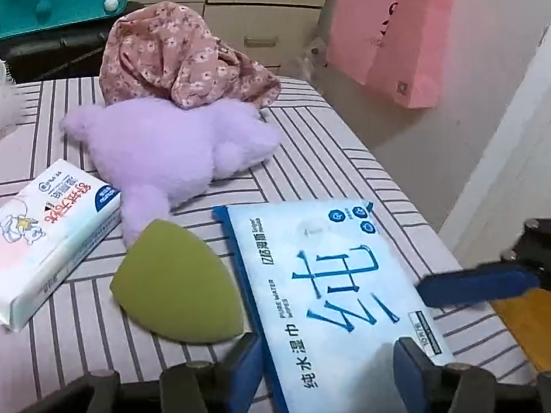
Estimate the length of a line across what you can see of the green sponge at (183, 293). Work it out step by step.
Real span ≈ 3.7 cm
Endpoints: (155, 335), (213, 252)
Span in pixels = √((213 - 155)² + (335 - 252)²) = 101 px
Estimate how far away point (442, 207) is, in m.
0.875
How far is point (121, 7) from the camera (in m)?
0.623
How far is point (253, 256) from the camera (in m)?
0.180
